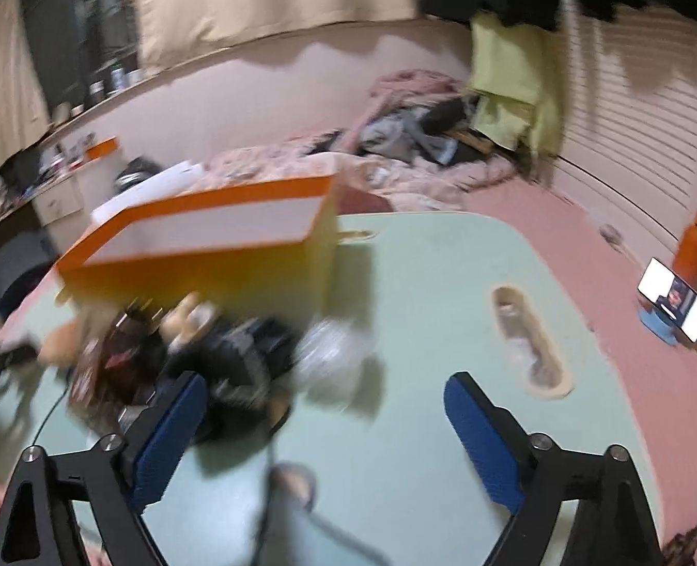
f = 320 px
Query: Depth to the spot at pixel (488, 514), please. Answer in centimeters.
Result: I'd estimate 9.1 centimeters.
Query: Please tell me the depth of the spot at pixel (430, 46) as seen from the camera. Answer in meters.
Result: I'd say 1.030 meters.
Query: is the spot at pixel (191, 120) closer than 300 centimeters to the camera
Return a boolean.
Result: True
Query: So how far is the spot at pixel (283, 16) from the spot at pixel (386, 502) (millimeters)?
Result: Close to 1564 millimeters.
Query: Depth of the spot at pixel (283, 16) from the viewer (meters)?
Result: The camera is 0.994 meters from the spot at pixel (283, 16).
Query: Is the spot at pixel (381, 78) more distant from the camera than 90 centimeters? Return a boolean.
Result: True
